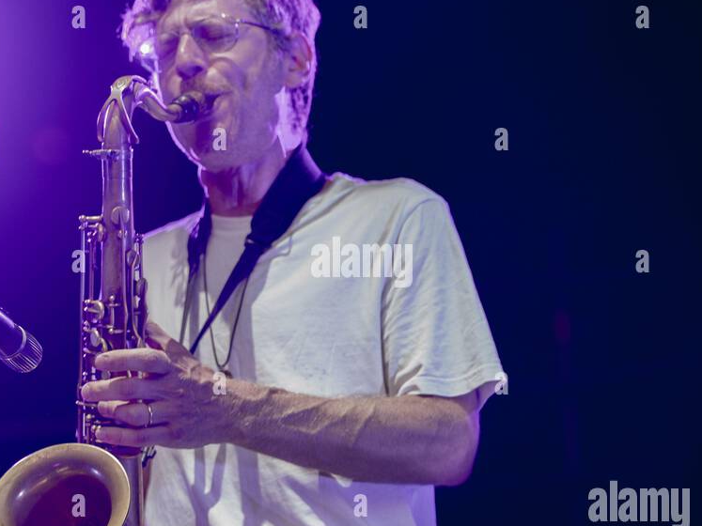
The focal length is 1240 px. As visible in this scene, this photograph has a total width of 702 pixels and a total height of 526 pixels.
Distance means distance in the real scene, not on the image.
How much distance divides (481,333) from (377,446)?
327 millimetres

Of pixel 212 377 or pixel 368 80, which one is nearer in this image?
pixel 212 377

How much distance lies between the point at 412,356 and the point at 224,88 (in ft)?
2.55

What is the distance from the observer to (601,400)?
2.99 metres

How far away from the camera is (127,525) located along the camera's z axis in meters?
2.58

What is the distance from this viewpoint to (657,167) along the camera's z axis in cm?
300

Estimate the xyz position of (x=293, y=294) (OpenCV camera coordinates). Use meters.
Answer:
(-0.12, 0.07, 2.65)

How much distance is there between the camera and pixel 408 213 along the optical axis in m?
2.70

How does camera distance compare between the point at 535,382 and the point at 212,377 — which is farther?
the point at 535,382

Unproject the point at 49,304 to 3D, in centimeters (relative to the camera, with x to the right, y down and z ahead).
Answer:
(-71, 10, 294)

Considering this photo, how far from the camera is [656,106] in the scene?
9.86 ft

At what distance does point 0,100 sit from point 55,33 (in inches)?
8.3

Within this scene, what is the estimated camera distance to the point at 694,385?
2992 millimetres

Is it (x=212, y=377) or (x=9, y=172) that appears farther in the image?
(x=9, y=172)

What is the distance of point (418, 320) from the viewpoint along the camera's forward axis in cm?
258

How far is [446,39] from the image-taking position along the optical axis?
3.04 m

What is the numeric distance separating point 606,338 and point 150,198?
115 cm

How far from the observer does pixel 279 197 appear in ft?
9.06

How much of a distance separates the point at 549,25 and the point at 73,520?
5.27 ft

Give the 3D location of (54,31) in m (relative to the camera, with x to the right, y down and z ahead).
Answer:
(-0.72, -0.56, 3.03)

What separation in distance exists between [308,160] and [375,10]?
440mm
